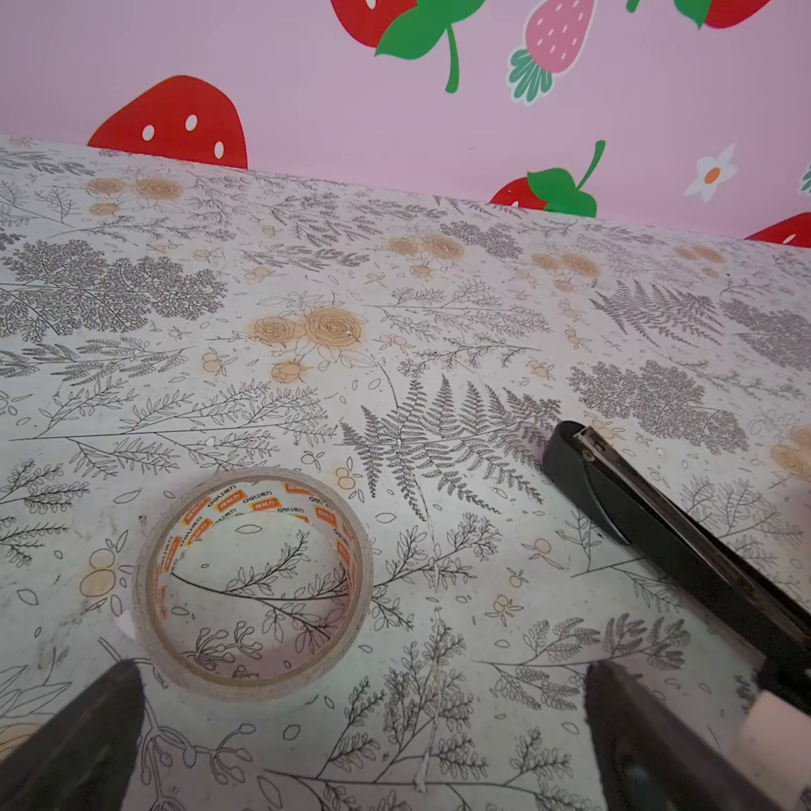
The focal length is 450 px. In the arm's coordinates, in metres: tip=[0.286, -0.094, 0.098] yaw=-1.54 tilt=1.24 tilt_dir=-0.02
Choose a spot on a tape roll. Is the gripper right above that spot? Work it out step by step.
Tape roll: at (244, 637)
Going straight down, the gripper lands at: (320, 774)
Error right in the image ≈ -0.034 m
Error up in the image ≈ 0.042 m
Image right, in the arm's axes = (cos(yaw), sin(yaw)) = (cos(-1.54), sin(-1.54)) = (0.031, -1.000)
Image up, in the arm's axes = (-sin(yaw), cos(yaw)) = (1.000, 0.031)
Move = error right * image right + error up * image up = -0.034 * (0.031, -1.000) + 0.042 * (1.000, 0.031) = (0.041, 0.035) m
New position = tip + move = (0.286, -0.094) + (0.041, 0.035) = (0.327, -0.059) m
Distance to move = sqrt(0.041^2 + 0.035^2) = 0.054 m
Lined up (within 0.02 m)? 0.054 >= 0.02, so no
